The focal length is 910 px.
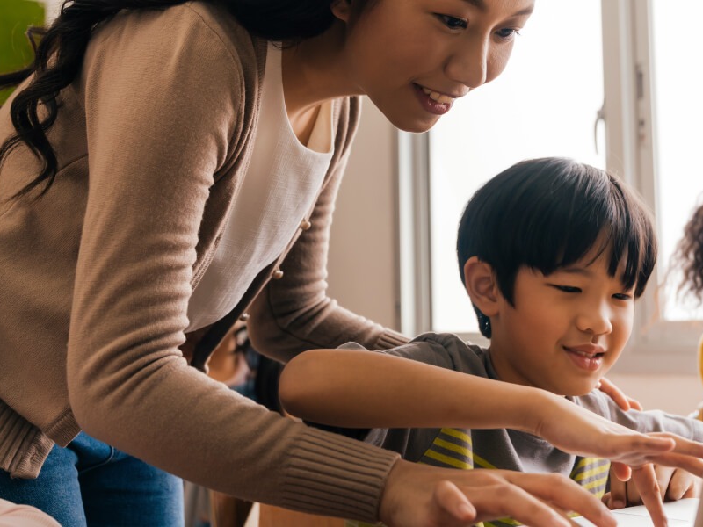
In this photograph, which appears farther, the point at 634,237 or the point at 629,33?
the point at 629,33

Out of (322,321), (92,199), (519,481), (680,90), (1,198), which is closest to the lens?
(519,481)

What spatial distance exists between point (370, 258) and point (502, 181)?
201 cm

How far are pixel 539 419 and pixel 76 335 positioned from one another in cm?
36

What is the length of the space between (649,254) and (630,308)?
79 mm

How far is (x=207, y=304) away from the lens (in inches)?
40.8

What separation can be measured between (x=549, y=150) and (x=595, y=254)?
1.64 metres

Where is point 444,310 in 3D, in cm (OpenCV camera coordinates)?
(30, 15, 299)

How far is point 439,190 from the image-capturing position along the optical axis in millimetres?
3019

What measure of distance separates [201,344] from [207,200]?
36 cm

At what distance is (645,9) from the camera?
2.25 m

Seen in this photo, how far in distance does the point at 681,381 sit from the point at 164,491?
1283mm

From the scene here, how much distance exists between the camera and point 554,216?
1022 millimetres

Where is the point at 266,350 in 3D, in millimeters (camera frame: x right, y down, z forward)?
(-120, 123, 1299)

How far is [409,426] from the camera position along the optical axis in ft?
2.58

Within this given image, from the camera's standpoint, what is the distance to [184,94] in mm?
742

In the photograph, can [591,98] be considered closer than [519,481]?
No

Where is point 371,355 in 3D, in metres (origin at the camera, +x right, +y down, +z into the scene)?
(0.02, 0.08, 0.81)

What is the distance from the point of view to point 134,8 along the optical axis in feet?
2.72

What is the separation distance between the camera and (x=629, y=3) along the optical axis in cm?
228

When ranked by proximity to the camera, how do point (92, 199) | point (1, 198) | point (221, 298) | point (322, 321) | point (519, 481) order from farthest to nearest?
point (322, 321)
point (221, 298)
point (1, 198)
point (92, 199)
point (519, 481)

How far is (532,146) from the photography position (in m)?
2.65

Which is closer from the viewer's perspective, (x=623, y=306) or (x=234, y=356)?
(x=623, y=306)
